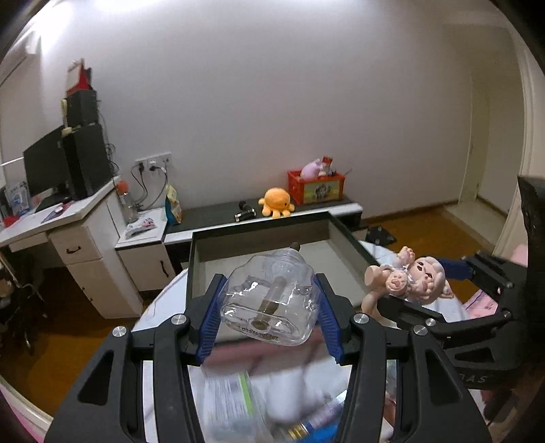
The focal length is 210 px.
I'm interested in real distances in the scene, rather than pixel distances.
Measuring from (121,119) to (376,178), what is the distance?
1.933 m

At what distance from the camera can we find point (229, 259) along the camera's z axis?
0.391 meters

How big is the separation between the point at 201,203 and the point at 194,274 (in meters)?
1.082

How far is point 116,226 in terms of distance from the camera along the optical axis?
95.8cm

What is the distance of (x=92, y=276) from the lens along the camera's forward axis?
782 millimetres

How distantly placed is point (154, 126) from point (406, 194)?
222.2 cm

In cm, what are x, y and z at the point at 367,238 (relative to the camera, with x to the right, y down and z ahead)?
(80.7, 11.5, 156.3)

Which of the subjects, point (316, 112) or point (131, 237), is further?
point (316, 112)

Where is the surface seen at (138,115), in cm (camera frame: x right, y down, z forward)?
(-76.0, -64.6, 94.4)

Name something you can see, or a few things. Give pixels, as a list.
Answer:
- clear plastic bottle (268, 296)

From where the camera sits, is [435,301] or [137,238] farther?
[137,238]

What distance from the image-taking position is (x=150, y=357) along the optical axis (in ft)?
0.200

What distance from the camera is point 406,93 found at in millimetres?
1253

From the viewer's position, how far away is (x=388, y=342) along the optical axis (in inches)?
2.42

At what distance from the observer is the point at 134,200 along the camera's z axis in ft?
3.818

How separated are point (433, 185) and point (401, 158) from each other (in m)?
0.775

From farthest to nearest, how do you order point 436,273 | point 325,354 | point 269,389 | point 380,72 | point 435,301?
1. point 380,72
2. point 435,301
3. point 325,354
4. point 269,389
5. point 436,273

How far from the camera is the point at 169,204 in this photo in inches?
42.39
